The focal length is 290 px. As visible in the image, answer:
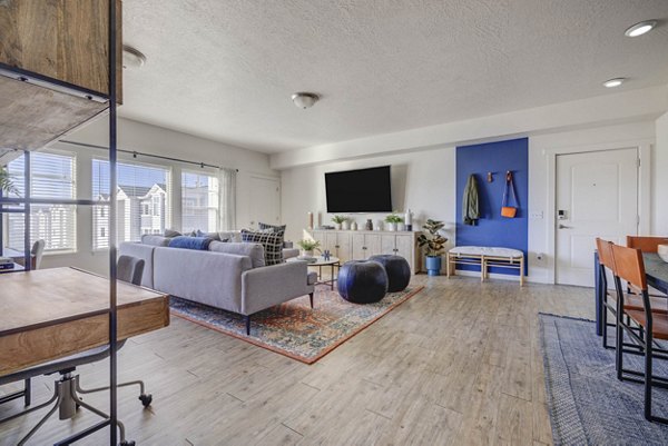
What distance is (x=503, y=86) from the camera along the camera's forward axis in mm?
3441

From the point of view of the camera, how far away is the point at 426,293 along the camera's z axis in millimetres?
3996

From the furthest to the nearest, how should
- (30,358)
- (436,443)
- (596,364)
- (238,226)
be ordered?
1. (238,226)
2. (596,364)
3. (436,443)
4. (30,358)

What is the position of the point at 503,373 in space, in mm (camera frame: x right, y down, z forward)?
(1157, 1024, 1948)

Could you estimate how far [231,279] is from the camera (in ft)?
8.57

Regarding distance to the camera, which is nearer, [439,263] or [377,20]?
[377,20]

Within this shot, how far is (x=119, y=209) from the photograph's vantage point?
4.64m

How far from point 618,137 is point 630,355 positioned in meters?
3.28

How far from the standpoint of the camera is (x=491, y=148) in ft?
15.9

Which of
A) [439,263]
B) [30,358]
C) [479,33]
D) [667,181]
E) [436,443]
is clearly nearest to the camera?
[30,358]

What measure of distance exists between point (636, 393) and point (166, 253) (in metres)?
4.10

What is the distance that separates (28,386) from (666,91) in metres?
6.46

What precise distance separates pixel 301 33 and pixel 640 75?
12.3ft

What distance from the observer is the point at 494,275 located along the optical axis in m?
4.83

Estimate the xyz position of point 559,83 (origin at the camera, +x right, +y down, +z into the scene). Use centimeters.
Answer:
(267, -165, 338)

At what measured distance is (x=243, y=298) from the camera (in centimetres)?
257

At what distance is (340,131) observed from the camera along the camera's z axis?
17.3 ft

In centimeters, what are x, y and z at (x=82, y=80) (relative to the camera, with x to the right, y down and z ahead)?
(-71, -40, 80)

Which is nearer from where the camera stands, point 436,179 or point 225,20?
point 225,20

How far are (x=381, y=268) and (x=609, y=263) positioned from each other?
2.07m

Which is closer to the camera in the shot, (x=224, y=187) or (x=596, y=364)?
(x=596, y=364)

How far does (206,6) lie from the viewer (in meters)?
2.11

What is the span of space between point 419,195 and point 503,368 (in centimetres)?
396
